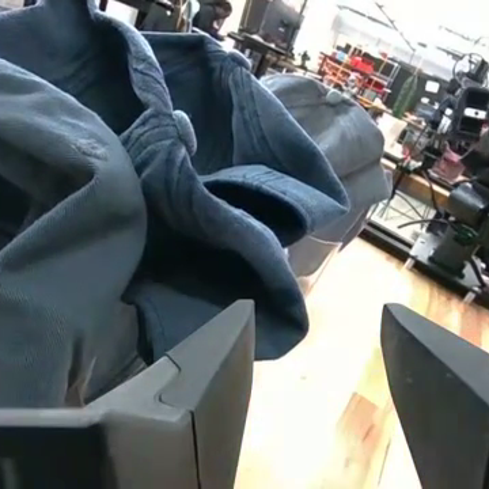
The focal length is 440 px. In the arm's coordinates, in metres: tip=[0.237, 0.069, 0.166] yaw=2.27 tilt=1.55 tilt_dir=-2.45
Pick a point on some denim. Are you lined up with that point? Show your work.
Denim: pixel (83, 178)
Where the gripper would land if lowered straight down: below the image
Error right in the image ≈ -0.078 m
Error up in the image ≈ 0.034 m
Image right, in the arm's axes = (cos(yaw), sin(yaw)) = (cos(2.27), sin(2.27)) = (-0.644, 0.765)
Image up, in the arm's axes = (-sin(yaw), cos(yaw)) = (-0.765, -0.644)
Move = error right × image right + error up × image up = -0.078 × (-0.644, 0.765) + 0.034 × (-0.765, -0.644) = (0.024, -0.082) m
New position = tip + move = (0.237, 0.069) + (0.024, -0.082) = (0.261, -0.013) m
Distance to move = √(0.024² + (-0.082)²) = 0.085 m
Lined up (within 0.02 m)? 0.085 ≥ 0.02, so no
